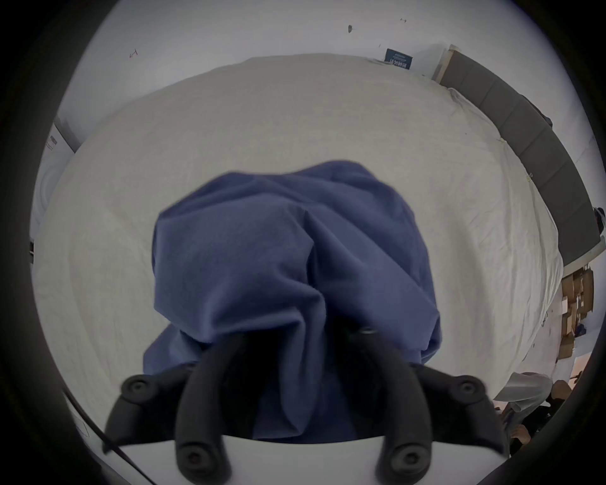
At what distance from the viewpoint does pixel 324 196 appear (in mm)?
195

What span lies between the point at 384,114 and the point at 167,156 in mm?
382

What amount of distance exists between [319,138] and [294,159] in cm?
5.7

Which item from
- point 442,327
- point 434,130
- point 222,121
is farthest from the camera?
point 434,130

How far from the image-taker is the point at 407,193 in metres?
0.193

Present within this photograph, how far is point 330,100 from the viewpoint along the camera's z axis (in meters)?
0.264

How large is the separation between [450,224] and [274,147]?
25.3cm

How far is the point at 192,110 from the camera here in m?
0.254

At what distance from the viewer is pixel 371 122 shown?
24.4 centimetres

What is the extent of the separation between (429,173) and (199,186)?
0.311 m

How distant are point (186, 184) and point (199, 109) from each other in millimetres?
222

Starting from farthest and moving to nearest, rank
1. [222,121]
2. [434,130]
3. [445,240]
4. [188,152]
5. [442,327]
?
1. [434,130]
2. [222,121]
3. [188,152]
4. [445,240]
5. [442,327]

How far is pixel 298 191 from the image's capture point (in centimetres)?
19.9

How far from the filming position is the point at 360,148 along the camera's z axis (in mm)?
214

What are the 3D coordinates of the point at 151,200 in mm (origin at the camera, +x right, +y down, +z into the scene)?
(-194, -53, 170)

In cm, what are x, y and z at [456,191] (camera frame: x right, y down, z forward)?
(24.3, -8.2, 20.8)

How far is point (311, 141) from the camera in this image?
0.211 m

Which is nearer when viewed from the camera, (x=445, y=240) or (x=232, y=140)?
(x=445, y=240)

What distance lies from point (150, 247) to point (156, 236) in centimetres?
1.5

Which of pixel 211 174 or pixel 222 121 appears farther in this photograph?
pixel 222 121

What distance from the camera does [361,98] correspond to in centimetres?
28.0

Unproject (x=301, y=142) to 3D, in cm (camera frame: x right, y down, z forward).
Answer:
(-0.2, -13.0, 21.0)
